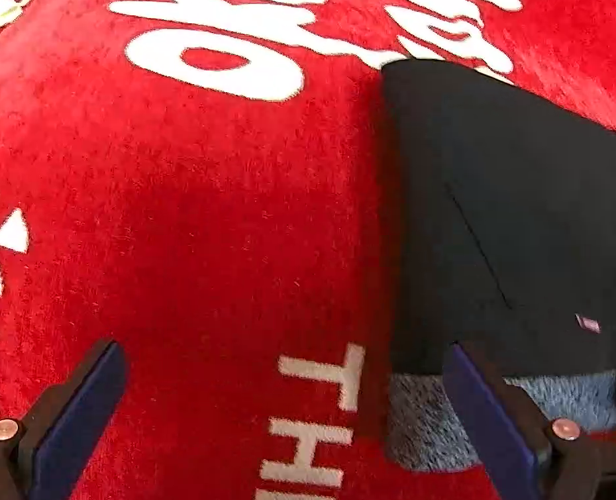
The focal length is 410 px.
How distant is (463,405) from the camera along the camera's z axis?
3.90 inches

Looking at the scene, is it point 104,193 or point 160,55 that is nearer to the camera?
point 104,193

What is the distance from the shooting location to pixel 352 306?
193 mm

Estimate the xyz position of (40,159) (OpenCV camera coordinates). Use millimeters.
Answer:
(-143, -48, 182)

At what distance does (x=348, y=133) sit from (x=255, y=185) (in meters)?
0.068

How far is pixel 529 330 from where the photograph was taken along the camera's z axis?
152 mm

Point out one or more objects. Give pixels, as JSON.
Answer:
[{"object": "folded pants", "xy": [539, 230]}]

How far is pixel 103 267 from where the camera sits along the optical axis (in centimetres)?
17.1

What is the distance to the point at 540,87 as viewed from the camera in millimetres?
338

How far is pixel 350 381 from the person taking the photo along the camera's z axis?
0.183 m

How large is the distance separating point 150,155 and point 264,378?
0.408ft

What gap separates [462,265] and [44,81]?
0.262 meters

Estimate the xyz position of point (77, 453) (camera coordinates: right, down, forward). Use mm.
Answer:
(-52, 48, 74)

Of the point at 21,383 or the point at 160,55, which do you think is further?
the point at 160,55

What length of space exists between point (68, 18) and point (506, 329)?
0.356m

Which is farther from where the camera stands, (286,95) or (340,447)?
(286,95)

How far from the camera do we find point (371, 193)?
0.218 metres

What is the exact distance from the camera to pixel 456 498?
0.185 metres
